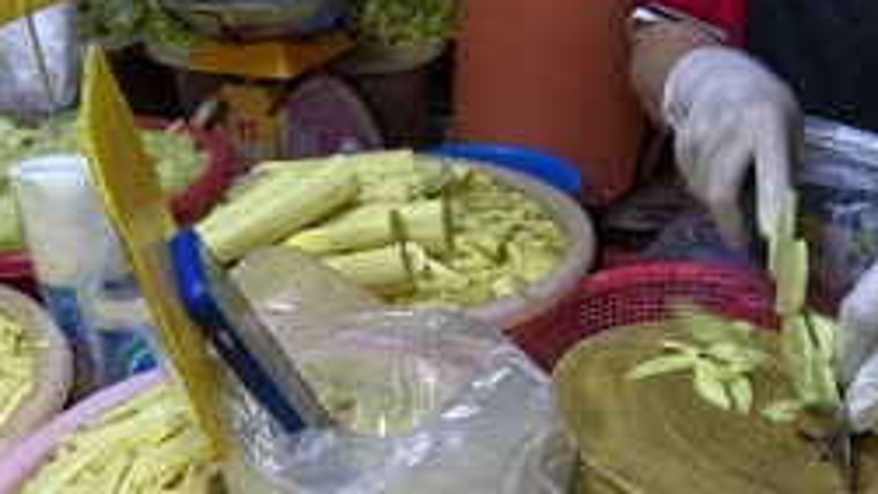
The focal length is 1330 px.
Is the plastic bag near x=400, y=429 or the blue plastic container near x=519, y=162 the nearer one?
plastic bag
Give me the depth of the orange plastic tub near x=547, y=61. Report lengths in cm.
182.5
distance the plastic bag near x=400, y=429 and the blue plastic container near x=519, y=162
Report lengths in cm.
58.1
